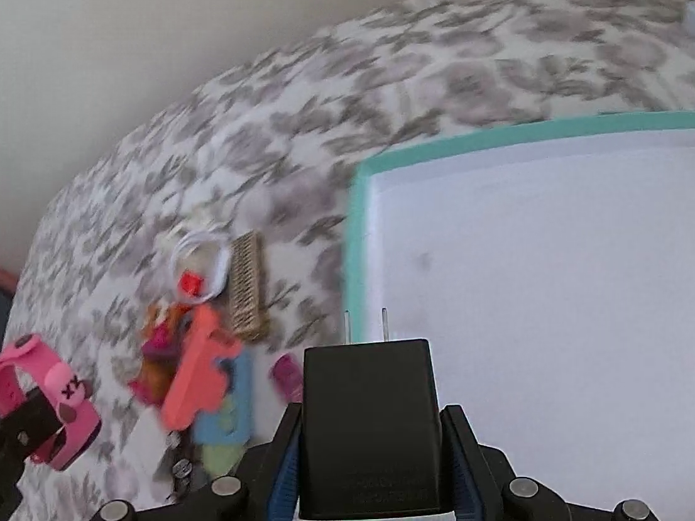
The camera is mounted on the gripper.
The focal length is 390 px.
width (the black plug adapter at (371, 438)):
0.039 m
